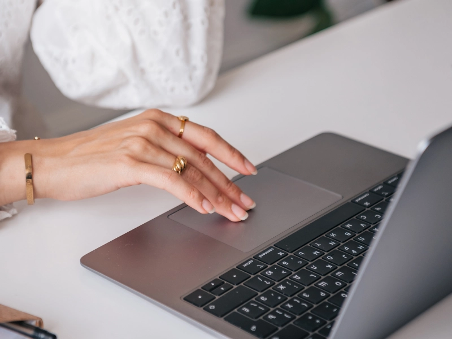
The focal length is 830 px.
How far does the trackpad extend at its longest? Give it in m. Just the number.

0.141

